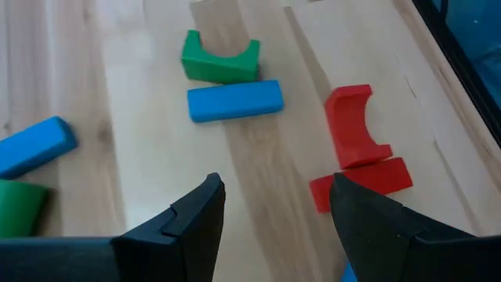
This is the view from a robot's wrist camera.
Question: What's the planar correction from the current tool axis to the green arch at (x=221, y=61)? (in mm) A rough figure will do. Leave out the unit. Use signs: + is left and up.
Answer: 35, 48

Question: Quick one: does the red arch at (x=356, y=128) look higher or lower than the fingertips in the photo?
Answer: Higher

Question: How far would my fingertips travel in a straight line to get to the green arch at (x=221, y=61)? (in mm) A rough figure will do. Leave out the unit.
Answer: 126

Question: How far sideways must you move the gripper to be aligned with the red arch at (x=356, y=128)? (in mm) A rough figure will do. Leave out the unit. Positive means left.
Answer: -74

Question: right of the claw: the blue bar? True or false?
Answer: False

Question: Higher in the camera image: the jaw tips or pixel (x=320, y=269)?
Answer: The jaw tips

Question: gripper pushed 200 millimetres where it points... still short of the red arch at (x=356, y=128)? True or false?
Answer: False

